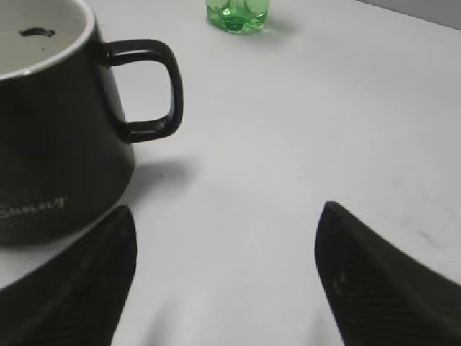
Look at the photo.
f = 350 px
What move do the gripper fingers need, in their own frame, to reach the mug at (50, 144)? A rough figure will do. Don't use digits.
Seven centimetres left, then two centimetres up, then three centimetres forward.
